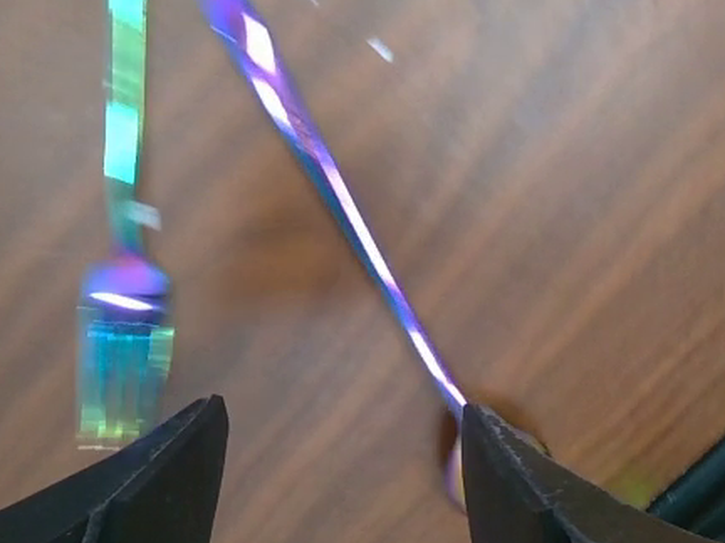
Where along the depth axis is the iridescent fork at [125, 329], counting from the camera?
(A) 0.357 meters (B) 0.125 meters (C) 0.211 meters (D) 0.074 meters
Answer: (C) 0.211 meters
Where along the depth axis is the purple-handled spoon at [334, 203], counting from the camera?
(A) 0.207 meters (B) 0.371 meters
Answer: (A) 0.207 meters
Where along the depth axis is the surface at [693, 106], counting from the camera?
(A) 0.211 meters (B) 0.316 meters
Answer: (A) 0.211 meters
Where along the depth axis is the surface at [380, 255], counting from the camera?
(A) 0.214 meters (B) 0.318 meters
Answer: (A) 0.214 meters
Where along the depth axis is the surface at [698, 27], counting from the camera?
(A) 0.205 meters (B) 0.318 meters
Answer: (A) 0.205 meters
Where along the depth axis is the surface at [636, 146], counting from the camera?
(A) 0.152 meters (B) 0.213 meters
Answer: (B) 0.213 meters
